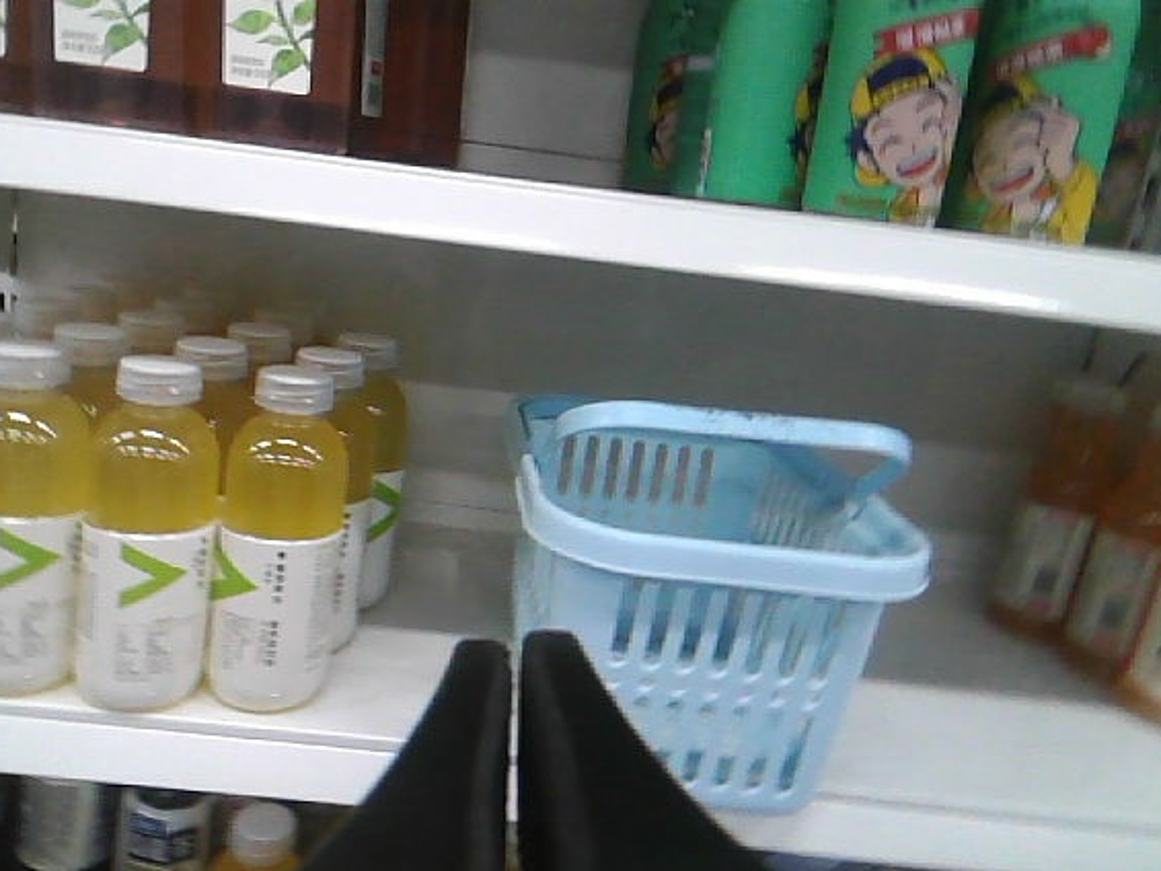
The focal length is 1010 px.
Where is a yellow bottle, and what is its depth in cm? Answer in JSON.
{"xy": [21, 498], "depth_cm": 50.3}
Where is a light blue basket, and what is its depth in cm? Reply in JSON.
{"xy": [720, 563], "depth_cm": 45.6}
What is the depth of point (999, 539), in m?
0.90
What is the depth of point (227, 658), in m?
0.54
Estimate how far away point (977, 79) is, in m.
0.53
